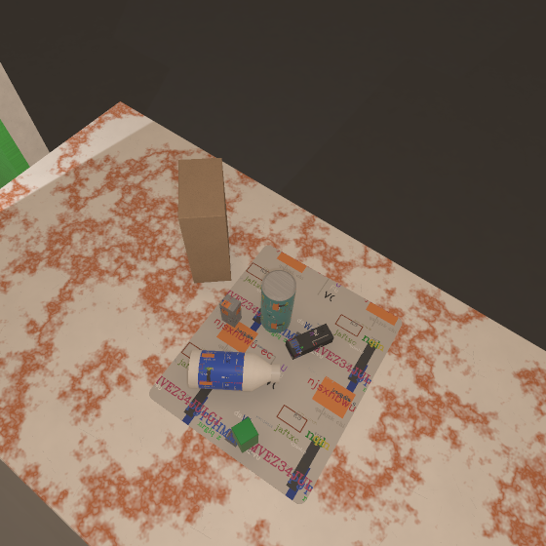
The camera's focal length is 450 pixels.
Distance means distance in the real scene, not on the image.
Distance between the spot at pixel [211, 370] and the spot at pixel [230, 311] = 0.10 m
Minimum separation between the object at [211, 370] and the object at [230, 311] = 0.06 m
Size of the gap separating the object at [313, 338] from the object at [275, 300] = 0.02 m
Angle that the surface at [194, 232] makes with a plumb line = 0 degrees
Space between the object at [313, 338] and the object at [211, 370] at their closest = 0.03 m
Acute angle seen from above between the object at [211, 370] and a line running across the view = 3 degrees
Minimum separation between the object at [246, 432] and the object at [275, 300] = 0.16 m
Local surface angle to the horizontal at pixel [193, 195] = 0 degrees
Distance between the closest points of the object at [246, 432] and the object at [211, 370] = 0.05 m
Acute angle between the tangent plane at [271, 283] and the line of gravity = 90 degrees
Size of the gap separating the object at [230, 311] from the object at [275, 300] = 0.03 m
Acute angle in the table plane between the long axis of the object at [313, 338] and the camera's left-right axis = 25 degrees
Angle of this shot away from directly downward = 30 degrees
